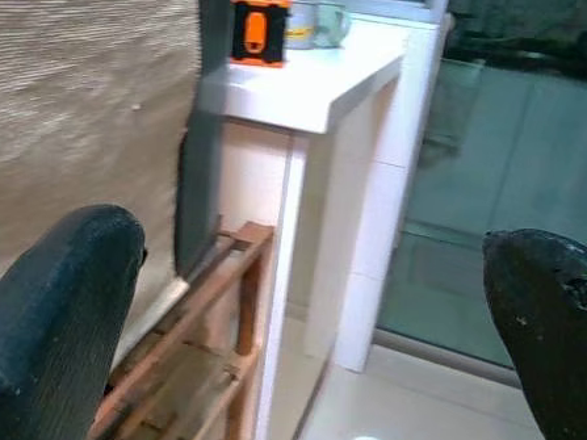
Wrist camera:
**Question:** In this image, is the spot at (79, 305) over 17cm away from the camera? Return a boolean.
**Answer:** false

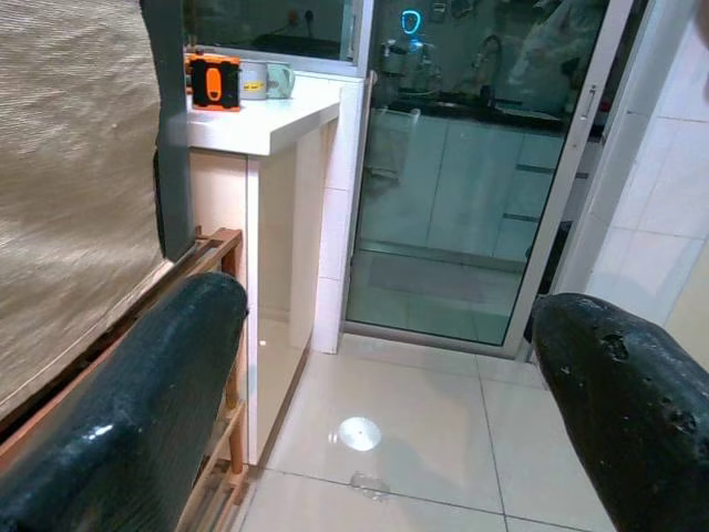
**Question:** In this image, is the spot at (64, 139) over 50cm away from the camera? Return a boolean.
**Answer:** false

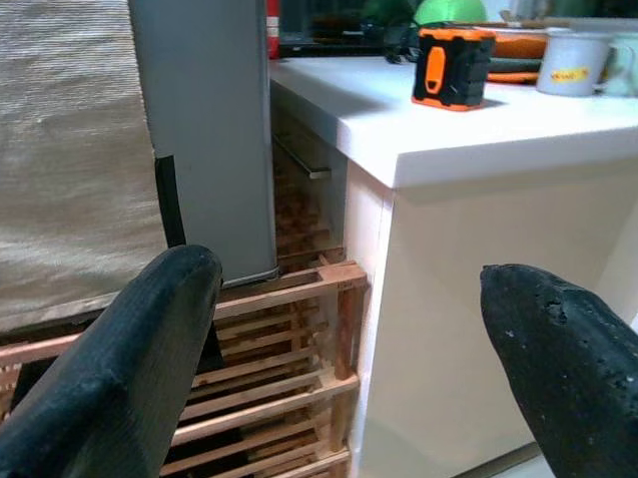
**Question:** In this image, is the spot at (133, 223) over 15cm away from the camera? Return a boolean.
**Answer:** true

